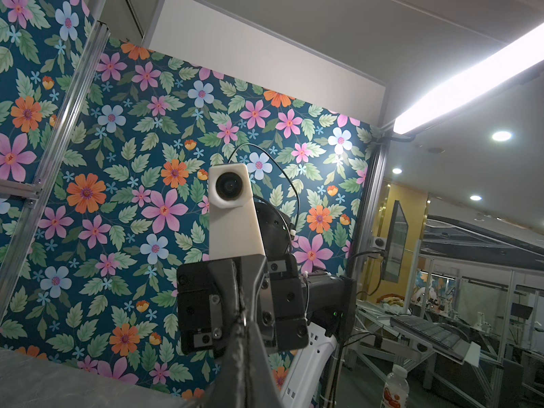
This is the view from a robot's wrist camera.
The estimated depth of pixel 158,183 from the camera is 27.8 inches.
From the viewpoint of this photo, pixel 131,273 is 26.2 inches away.
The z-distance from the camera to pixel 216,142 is 29.7 inches.
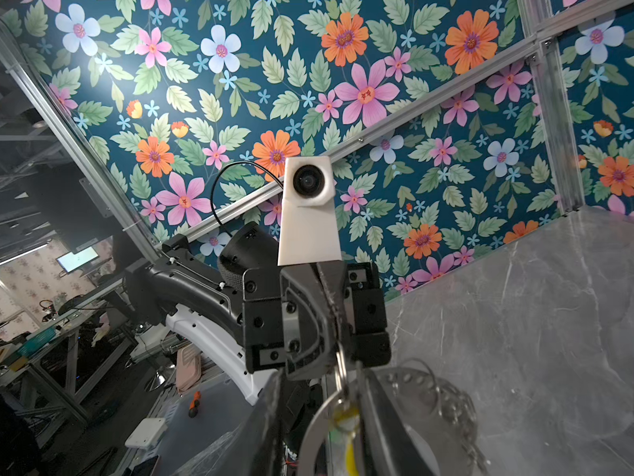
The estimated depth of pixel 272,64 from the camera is 23.4 inches.
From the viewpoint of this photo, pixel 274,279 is 7.3 inches away.
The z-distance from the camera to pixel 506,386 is 16.3 inches.
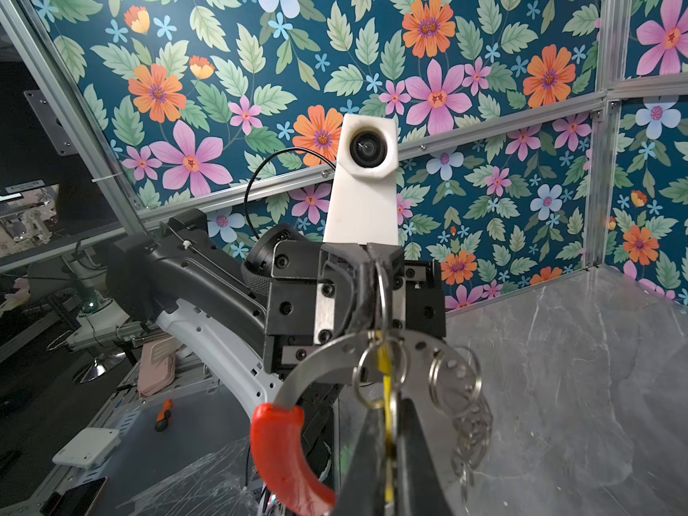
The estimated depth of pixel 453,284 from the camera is 29.5 inches.
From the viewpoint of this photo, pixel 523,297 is 25.9 inches away.
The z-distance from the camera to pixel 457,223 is 26.9 inches.
